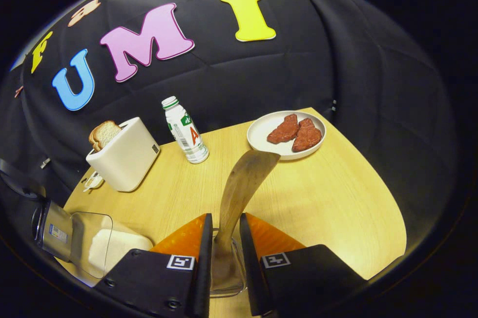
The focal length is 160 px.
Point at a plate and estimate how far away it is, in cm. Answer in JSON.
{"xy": [273, 147], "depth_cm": 35.0}
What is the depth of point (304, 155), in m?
0.28
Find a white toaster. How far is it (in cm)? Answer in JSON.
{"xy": [125, 157], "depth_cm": 37.4}
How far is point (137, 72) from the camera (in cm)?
48.3
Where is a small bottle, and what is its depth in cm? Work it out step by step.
Location: (183, 130)
Edges: (173, 136), (194, 124)
Apparent span = √((194 − 173)² + (136 − 124)²) = 24 px
Physical span ≈ 5.8 cm
Distance = focal length × physical span ÷ apparent span = 160 × 5.8 ÷ 24 = 38.7 cm
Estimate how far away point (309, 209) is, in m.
0.20
